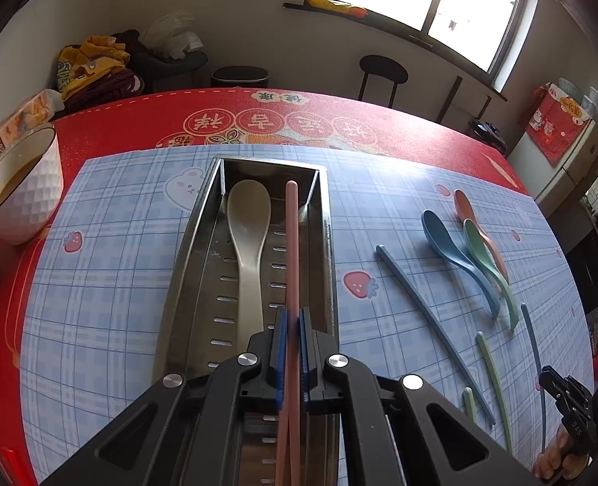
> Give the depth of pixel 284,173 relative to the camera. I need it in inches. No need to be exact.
8 in
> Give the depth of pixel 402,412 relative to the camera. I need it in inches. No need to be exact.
2 in
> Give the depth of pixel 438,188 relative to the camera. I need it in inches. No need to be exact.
12 in
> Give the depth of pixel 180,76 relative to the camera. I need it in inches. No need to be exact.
29 in
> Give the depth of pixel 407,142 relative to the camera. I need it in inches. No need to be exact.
14 in
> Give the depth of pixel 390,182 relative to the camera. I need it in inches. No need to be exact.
11 in
